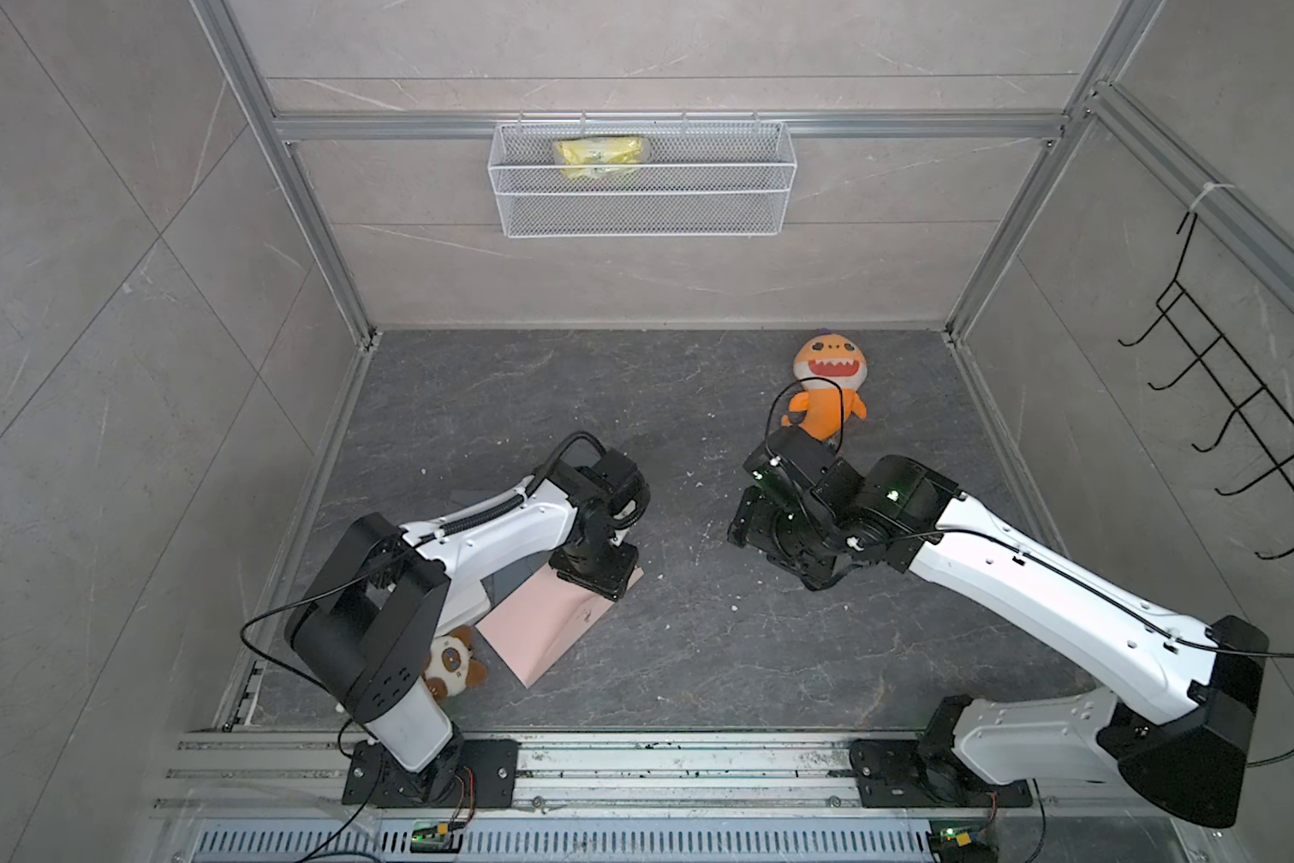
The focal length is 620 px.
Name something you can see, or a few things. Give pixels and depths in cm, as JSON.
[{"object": "yellow packet in basket", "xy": [603, 159], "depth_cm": 85.3}, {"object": "aluminium rail base", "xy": [223, 798], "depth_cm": 74.7}]
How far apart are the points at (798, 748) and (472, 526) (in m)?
0.544
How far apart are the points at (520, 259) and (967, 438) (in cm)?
84.8
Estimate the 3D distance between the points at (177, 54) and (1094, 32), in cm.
122.1
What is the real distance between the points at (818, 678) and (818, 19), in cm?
87.6
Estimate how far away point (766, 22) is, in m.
0.834
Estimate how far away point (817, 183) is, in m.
1.027
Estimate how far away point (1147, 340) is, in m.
0.825
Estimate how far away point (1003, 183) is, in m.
1.028
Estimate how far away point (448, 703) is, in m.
0.797
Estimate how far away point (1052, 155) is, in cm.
96.0
